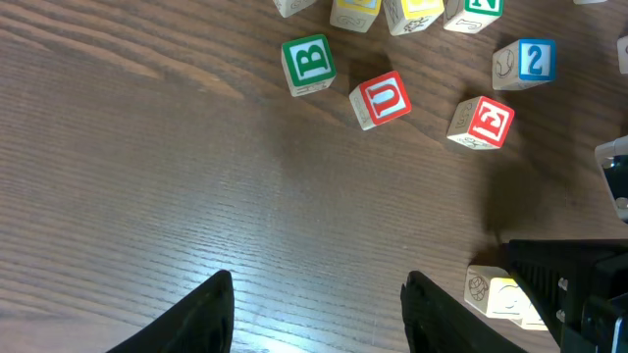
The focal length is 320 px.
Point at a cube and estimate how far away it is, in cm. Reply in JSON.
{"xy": [306, 53], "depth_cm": 21.1}
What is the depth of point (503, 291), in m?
0.233
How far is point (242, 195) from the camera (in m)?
0.238
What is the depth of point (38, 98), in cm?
21.9
